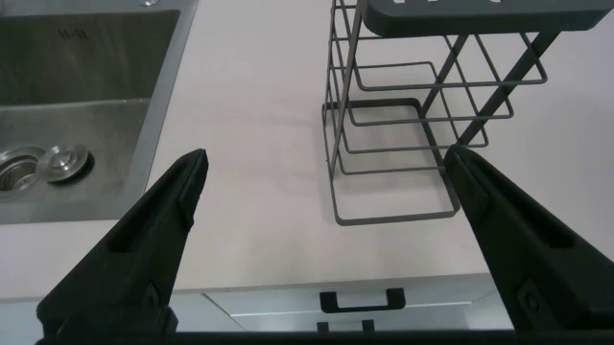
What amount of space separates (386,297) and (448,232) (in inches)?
5.28

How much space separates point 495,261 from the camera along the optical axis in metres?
0.098

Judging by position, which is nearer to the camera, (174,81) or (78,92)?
(174,81)

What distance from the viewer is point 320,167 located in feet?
1.101

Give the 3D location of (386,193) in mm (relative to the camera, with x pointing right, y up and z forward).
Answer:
(81, -17, 315)

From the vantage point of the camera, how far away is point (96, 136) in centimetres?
59.0

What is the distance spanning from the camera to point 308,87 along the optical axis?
0.407 meters

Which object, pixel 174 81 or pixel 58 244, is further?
pixel 174 81

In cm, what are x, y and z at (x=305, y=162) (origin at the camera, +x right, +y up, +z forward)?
(0.0, 1.5, 33.9)

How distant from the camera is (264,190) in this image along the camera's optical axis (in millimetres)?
320

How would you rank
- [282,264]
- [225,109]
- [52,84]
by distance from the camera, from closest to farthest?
1. [282,264]
2. [225,109]
3. [52,84]

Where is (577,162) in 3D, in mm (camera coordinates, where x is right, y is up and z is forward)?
(299, 15, 338)

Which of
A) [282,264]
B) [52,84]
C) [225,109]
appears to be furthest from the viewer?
[52,84]

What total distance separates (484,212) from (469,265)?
7.93 inches

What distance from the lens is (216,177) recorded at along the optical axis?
32.9 centimetres

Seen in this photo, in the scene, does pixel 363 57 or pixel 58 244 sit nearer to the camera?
pixel 58 244

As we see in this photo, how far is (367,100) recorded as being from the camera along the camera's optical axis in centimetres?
38.7

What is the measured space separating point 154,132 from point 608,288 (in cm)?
39.0

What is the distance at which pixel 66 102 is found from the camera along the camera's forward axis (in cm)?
62.6

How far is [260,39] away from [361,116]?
0.210 meters

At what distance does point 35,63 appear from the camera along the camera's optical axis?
56.1 cm

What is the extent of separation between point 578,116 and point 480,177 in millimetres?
397

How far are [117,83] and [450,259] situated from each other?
63.8 centimetres
